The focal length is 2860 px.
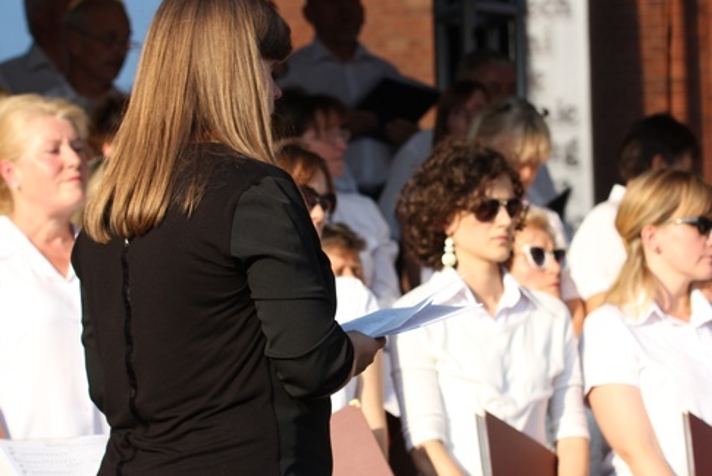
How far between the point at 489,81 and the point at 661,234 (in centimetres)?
500

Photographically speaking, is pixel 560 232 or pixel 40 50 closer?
pixel 560 232

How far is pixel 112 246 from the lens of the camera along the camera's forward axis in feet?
15.8

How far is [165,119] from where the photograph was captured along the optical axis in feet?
15.6

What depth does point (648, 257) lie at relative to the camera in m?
8.96

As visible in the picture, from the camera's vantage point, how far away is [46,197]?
25.1 ft

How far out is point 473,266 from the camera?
28.6 feet

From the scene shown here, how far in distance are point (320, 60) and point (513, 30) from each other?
1290 mm

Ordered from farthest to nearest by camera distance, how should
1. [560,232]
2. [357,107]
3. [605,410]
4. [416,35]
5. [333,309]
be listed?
[416,35] > [357,107] > [560,232] > [605,410] > [333,309]

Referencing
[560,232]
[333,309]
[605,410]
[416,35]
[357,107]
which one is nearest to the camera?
[333,309]

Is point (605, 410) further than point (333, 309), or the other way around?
point (605, 410)

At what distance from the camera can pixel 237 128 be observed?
4.77m

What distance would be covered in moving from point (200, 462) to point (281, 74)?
10235 millimetres

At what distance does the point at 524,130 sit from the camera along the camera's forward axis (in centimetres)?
1128

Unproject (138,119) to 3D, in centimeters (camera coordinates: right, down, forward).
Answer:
(-36, -20, 481)

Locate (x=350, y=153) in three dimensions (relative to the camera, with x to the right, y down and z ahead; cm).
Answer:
(-3, -40, 1369)

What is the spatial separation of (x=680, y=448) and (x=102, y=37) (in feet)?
17.8

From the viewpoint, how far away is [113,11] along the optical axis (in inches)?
518

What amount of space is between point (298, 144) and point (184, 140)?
14.1ft

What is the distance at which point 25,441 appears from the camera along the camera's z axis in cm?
603

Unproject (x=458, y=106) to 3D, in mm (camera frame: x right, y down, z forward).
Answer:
(456, -583, 12693)

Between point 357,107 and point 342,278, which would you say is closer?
point 342,278

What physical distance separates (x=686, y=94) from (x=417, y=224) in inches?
581
